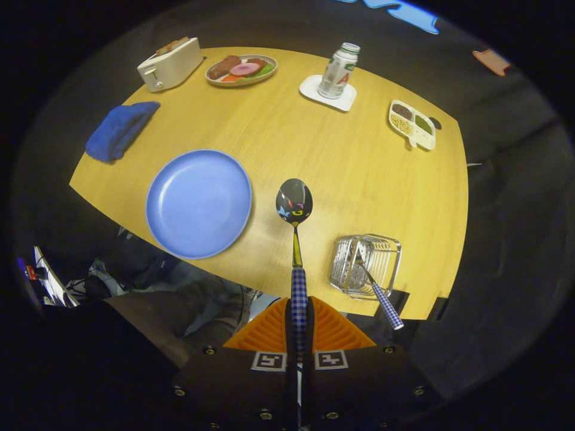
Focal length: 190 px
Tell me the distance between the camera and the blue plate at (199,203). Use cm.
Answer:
32.1 centimeters
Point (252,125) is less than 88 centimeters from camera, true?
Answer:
Yes
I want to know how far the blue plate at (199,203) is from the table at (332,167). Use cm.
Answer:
25.7 centimeters
